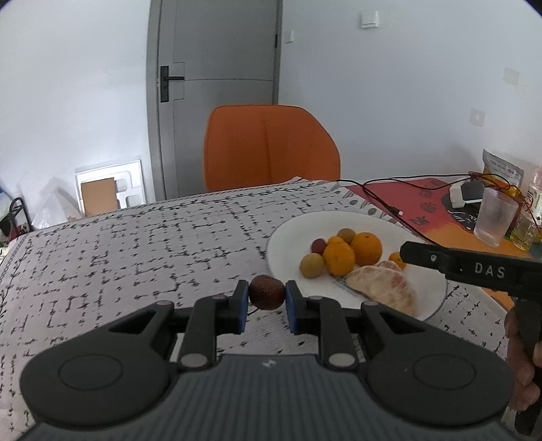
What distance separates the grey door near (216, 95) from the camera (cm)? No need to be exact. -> It's 143 cm away.
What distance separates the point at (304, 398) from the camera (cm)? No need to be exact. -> It's 5 cm away.
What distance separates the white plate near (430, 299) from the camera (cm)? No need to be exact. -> It's 21 cm away.
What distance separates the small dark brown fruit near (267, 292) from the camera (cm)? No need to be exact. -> It's 14 cm away.
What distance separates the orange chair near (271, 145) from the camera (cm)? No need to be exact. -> It's 79 cm away.
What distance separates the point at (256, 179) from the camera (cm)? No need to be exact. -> It's 75 cm away.
